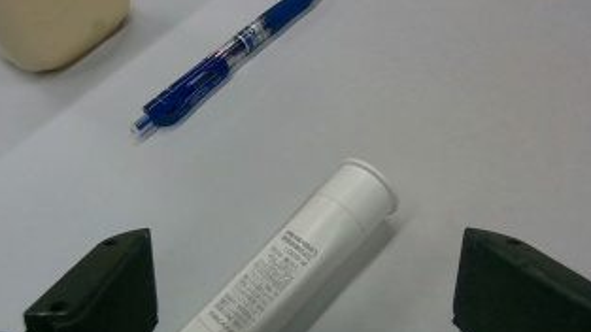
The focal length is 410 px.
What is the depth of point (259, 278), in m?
0.131
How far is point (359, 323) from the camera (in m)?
0.139
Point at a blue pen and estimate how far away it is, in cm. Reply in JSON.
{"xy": [167, 108], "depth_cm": 20.3}
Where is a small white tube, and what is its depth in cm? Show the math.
Pixel: (240, 321)
Endpoints: (262, 248), (310, 294)
Size in the image = √((310 − 262)² + (294 − 248)²) = 66 px
Real size ≈ 2.1 cm
Distance from the camera = focal length × real size ÷ size in the image = 410 × 2.1 ÷ 66 = 13.0 cm
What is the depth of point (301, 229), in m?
0.137
